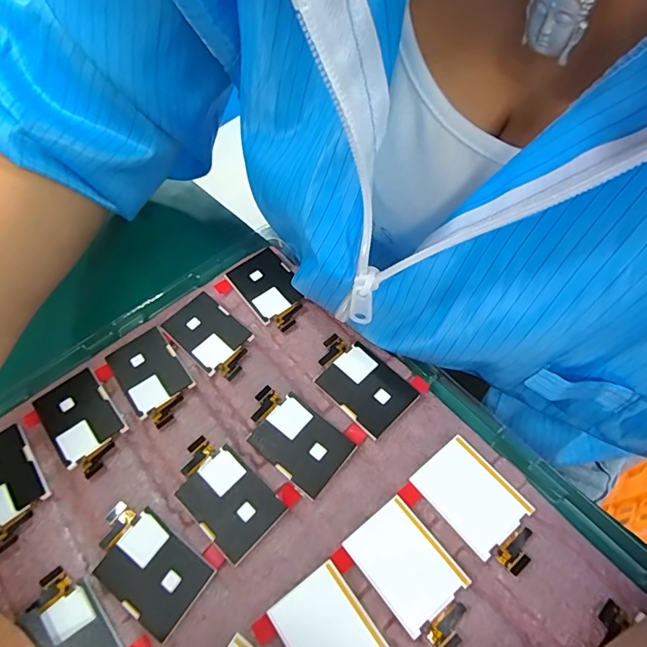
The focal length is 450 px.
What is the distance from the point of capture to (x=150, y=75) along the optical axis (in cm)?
21.7

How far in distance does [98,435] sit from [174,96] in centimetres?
18.2

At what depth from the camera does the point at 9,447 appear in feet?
0.757

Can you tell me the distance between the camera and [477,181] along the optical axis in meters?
0.185

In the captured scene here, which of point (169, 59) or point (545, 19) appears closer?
point (545, 19)

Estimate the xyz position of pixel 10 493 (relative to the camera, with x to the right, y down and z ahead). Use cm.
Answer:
(-15.8, 8.5, 21.8)

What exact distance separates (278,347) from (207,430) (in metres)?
0.062

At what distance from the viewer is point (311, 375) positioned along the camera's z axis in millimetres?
255

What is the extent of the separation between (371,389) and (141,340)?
0.139 metres

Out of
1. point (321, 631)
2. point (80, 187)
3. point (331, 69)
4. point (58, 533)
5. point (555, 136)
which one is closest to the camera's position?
point (331, 69)

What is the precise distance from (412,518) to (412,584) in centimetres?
2.7

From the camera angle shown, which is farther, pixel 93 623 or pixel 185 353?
pixel 185 353

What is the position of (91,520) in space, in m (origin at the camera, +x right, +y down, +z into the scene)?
(-0.115, 0.098, 0.216)

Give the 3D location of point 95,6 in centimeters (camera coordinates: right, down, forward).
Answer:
(-9.6, -13.3, 19.1)

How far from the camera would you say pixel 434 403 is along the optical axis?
0.245 m

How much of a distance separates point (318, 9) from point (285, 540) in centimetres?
20.7

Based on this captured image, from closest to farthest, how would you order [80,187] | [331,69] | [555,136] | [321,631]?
[331,69] < [555,136] < [321,631] < [80,187]

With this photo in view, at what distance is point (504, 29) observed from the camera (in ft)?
0.577

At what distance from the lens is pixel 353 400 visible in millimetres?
240

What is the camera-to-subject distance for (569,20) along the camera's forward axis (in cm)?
14.6

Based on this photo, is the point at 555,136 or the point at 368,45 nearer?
the point at 368,45

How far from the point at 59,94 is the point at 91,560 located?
0.231 m

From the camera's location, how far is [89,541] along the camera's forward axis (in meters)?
0.211
